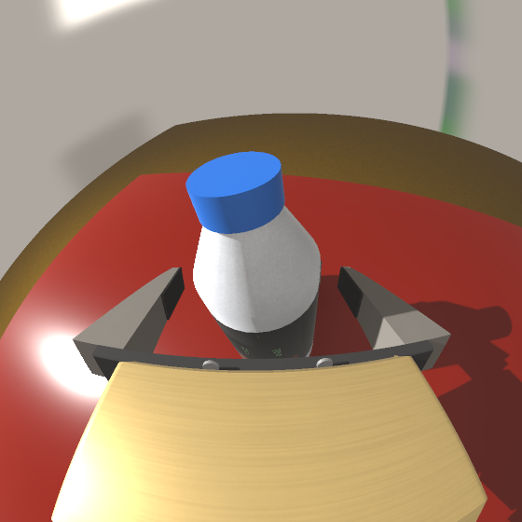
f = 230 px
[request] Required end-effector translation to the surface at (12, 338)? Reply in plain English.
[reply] To bring the fingertips to the surface at (12, 338), the gripper must move 38.6 cm left, 12.2 cm down and 1.2 cm forward.
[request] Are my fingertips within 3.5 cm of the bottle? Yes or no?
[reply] no
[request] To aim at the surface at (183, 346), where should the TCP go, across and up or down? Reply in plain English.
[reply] In the plane perpendicular to the gripper's axis, the tool must move to align with the surface at (183, 346) by 6.4 cm left and 6.7 cm down.
